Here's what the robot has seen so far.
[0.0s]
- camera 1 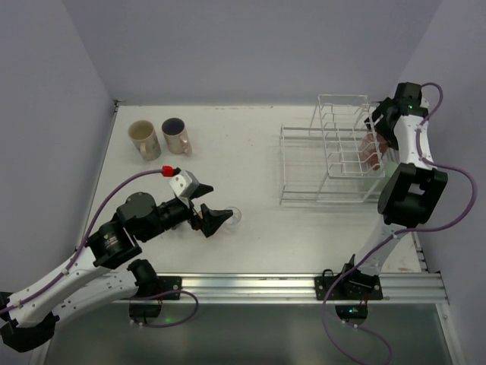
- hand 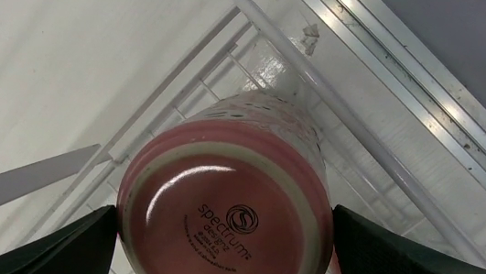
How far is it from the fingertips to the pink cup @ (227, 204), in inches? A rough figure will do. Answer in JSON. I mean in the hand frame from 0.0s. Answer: {"answer_in": 1}
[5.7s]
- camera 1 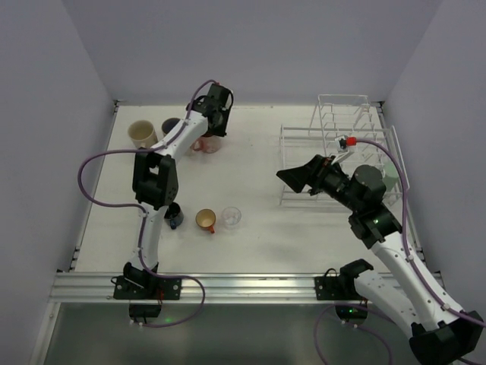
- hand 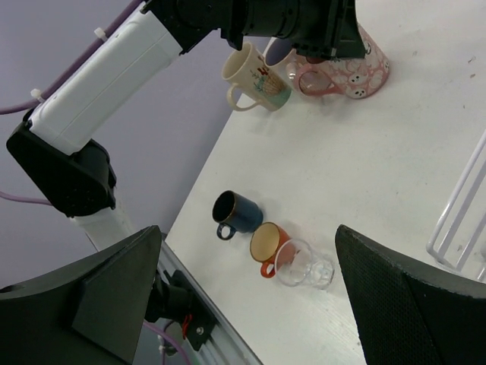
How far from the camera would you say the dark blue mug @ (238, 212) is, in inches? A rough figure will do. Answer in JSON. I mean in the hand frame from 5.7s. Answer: {"answer_in": 21}
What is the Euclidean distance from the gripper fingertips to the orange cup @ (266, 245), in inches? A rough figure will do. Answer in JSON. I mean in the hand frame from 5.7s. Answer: {"answer_in": 13}
